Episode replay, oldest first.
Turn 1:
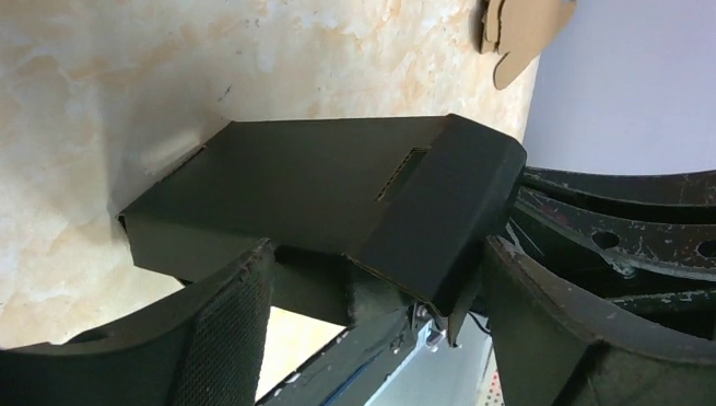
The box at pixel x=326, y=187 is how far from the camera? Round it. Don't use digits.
Seventeen centimetres.

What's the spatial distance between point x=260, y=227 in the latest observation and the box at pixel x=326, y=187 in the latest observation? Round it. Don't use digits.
Three centimetres.

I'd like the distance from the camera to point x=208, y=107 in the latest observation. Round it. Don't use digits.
Twenty-four centimetres.

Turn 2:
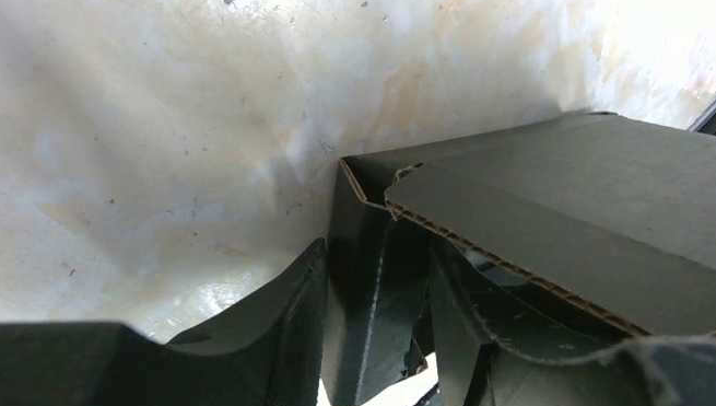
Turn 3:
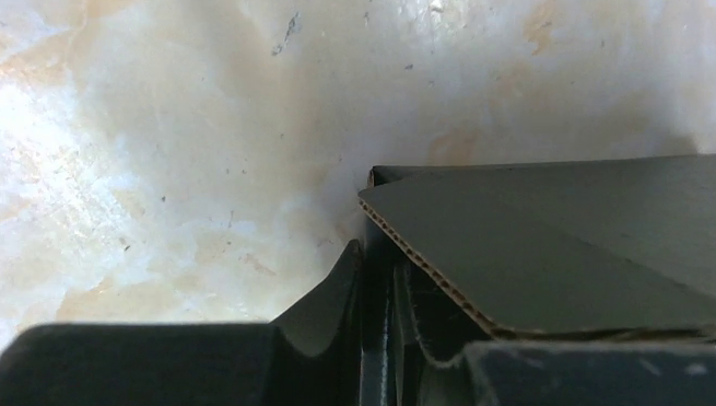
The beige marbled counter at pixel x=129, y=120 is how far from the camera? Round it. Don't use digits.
Twelve centimetres.

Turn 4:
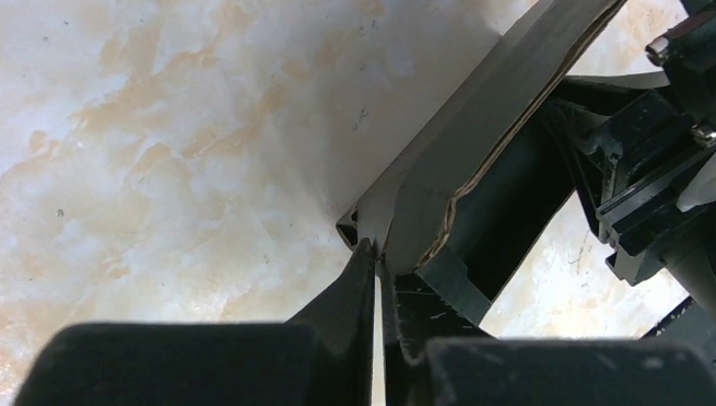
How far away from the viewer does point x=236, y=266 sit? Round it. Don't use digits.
Twenty centimetres.

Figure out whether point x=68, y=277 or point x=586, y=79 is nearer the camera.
Point x=68, y=277.

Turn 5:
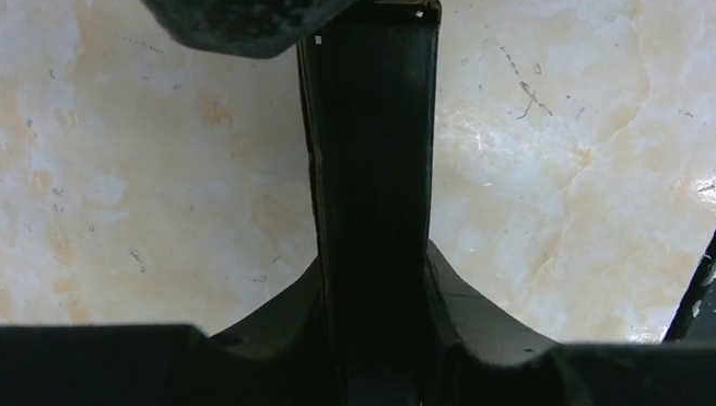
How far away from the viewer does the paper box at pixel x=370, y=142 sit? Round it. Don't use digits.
Ten centimetres.

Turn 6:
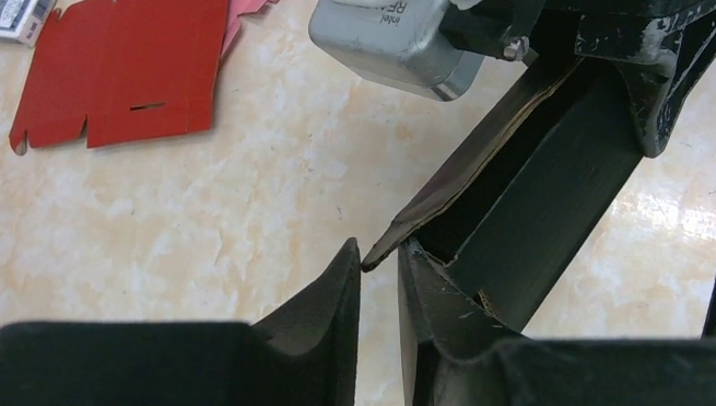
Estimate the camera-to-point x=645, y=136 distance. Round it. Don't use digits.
Twenty centimetres.

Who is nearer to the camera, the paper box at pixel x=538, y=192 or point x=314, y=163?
The paper box at pixel x=538, y=192.

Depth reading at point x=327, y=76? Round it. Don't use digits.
Thirty-seven centimetres.

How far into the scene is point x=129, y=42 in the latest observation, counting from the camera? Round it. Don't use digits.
Forty-three centimetres.

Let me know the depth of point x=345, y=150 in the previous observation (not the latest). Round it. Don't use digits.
Ten centimetres.

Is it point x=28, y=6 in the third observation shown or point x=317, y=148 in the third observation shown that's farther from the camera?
Point x=317, y=148 in the third observation shown.

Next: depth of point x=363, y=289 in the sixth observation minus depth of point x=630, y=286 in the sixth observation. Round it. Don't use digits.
Five centimetres.

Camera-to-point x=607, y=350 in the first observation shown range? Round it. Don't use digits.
Seven centimetres.

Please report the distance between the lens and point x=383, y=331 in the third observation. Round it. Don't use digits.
Fourteen centimetres.

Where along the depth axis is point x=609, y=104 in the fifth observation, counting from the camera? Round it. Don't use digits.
Seventeen centimetres.

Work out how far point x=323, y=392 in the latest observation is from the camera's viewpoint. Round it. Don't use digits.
Six centimetres.

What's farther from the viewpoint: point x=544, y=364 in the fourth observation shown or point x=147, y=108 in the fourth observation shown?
Point x=147, y=108 in the fourth observation shown.

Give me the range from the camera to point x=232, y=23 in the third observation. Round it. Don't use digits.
Twelve centimetres.

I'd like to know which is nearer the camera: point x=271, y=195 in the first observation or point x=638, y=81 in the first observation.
Point x=271, y=195 in the first observation.

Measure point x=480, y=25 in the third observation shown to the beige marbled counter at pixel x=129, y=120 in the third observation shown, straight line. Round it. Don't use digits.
Ten centimetres.

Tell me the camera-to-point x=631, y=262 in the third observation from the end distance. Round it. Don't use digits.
Seventeen centimetres.

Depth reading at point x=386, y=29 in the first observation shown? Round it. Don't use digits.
Thirty-four centimetres.

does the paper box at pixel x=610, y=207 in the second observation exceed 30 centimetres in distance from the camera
No.

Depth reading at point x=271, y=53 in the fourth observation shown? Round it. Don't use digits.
Nineteen centimetres.

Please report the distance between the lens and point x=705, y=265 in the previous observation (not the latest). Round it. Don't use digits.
Nineteen centimetres.

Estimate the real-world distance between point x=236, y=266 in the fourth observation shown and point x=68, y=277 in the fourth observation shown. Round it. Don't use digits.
Six centimetres.

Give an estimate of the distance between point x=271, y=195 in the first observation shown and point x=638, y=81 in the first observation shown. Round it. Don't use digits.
Sixty-nine centimetres.

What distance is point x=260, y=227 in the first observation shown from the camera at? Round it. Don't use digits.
Seventeen centimetres.

